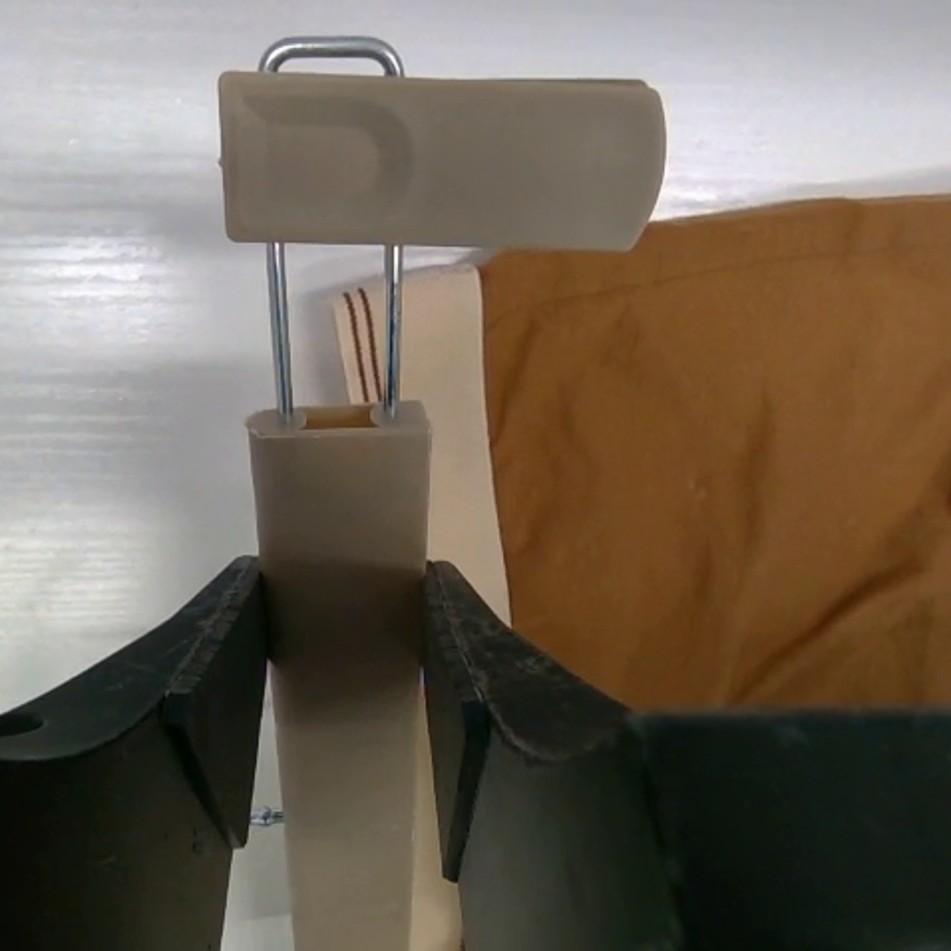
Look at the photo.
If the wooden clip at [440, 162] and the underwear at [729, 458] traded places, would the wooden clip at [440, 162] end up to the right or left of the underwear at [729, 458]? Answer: Right.
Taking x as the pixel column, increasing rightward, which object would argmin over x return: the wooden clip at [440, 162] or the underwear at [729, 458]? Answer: The wooden clip.
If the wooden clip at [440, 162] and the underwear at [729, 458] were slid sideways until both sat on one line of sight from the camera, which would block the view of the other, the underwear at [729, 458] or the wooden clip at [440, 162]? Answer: The wooden clip.
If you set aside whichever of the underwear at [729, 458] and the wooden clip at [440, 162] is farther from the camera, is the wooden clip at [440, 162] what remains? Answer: Yes.
